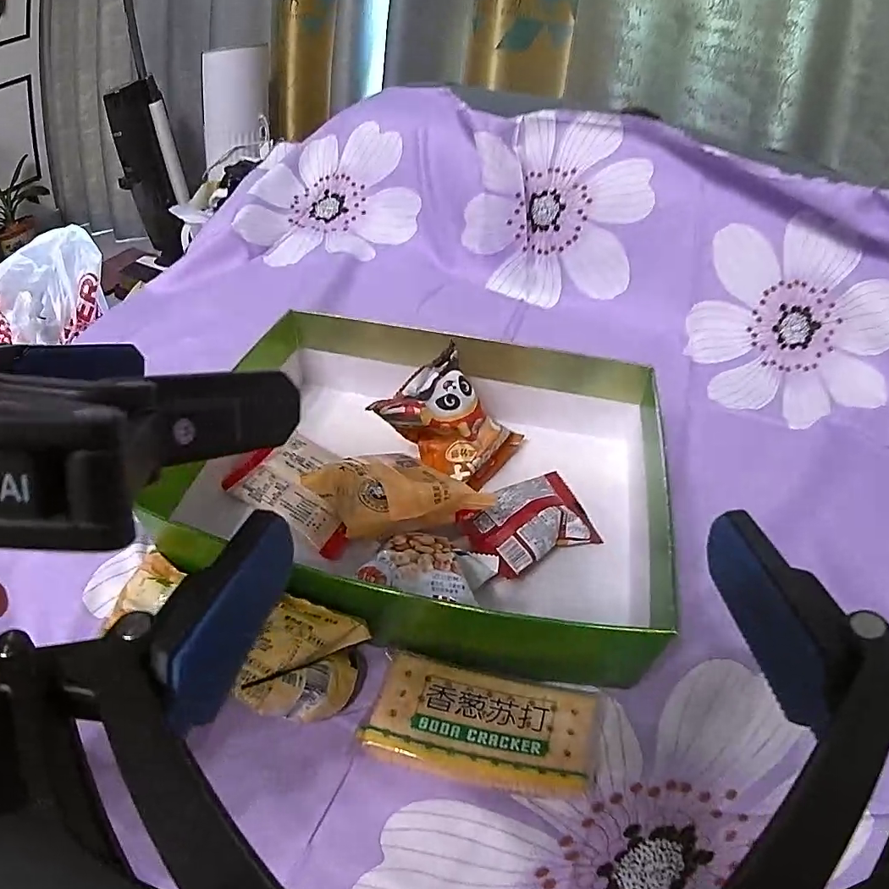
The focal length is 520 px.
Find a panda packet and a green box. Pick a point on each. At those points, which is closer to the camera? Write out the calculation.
Panda packet: at (435, 410), depth ≈ 31.1 cm
Green box: at (510, 643), depth ≈ 20.6 cm
Comparison: 20.6 < 31.1
Answer: green box
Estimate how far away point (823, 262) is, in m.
0.461
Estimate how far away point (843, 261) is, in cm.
45.0
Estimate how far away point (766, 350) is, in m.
0.481
